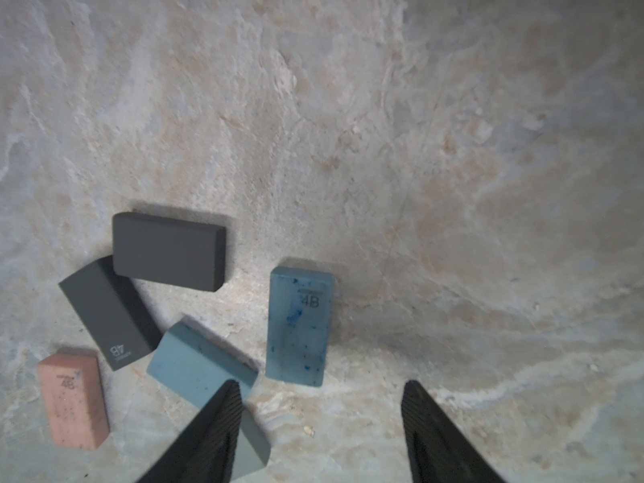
What's the range from the camera to the spot at x=482, y=266, in cm?
Answer: The camera is 10.4 centimetres from the spot at x=482, y=266.
What's the range from the camera to the spot at x=170, y=267, in cm?
Answer: The camera is 11.1 centimetres from the spot at x=170, y=267.
What's the range from the camera to the spot at x=428, y=118, in cm?
Answer: The camera is 9.7 centimetres from the spot at x=428, y=118.
What's the range from the camera to the spot at x=414, y=401, in cm?
Answer: The camera is 8.3 centimetres from the spot at x=414, y=401.
